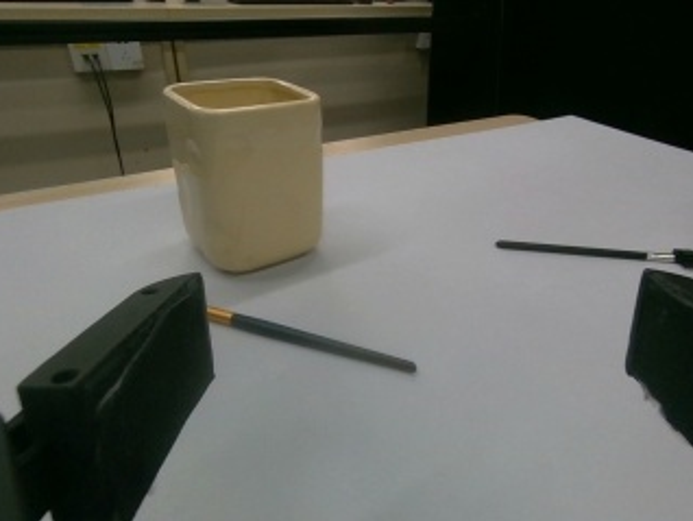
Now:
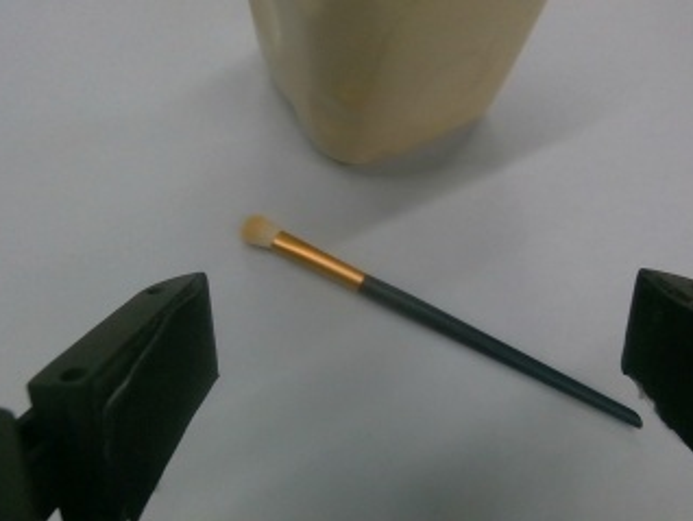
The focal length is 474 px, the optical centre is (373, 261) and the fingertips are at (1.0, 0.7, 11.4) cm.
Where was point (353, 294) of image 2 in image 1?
[226, 326]
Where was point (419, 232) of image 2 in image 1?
[276, 299]
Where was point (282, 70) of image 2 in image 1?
[194, 226]
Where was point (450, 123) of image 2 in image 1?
[291, 244]
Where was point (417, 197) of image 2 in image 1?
[276, 285]
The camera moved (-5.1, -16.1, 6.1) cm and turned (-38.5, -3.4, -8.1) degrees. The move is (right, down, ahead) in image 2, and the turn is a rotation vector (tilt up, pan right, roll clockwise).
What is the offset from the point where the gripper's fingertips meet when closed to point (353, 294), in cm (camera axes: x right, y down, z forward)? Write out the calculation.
In image 1: (226, 326)
Lens distortion: small
With the camera's turn undone = (226, 326) rotated by (38.5, 3.4, 8.1) degrees = (252, -42)
Shift in y = -42 − 294 = -336 px
Pixels from centre = -42 − 261 = -303 px
Depth = (focal length × move down − pixels from centre × move ahead) ÷ shift = (474 × (-16.1) − (-303) × 6.1) ÷ (-336) = (-7631.4 − (-1848.3)) ÷ (-336) = -5783.1 ÷ (-336) = 17.2 cm
Right of the camera = (x − centre x) × depth ÷ focal length = (353 − 373) × 17.2 ÷ 474 = -0.7 cm
Down from the camera = (y − centre y) × depth ÷ focal length = (294 − 261) × 17.2 ÷ 474 = 1.2 cm
From the fingertips = (right, down, depth) − fingertips = (-0.7, 1.2, 17.2) − (1.0, 0.7, 11.4) = (-1.7, 0.5, 5.8) cm
If I closed now, would that point be between the fingertips? no
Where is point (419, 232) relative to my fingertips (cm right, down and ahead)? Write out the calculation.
In image 1: (276, 299)
Lens distortion: small
With the camera's turn undone = (276, 299) rotated by (38.5, 3.4, 8.1) degrees = (310, -72)
Shift in y = -72 − 232 = -304 px
Pixels from centre = -72 − 261 = -333 px
Depth = (focal length × move down − pixels from centre × move ahead) ÷ shift = (474 × (-16.1) − (-333) × 6.1) ÷ (-304) = (-7631.4 − (-2031.3)) ÷ (-304) = -5600.1 ÷ (-304) = 18.4 cm
Right of the camera = (x − centre x) × depth ÷ focal length = (419 − 373) × 18.4 ÷ 474 = 1.8 cm
Down from the camera = (y − centre y) × depth ÷ focal length = (232 − 261) × 18.4 ÷ 474 = -1.1 cm
From the fingertips = (right, down, depth) − fingertips = (1.8, -1.1, 18.4) − (1.0, 0.7, 11.4) = (0.8, -1.8, 7.0) cm
If I closed now, would that point be between the fingertips? no
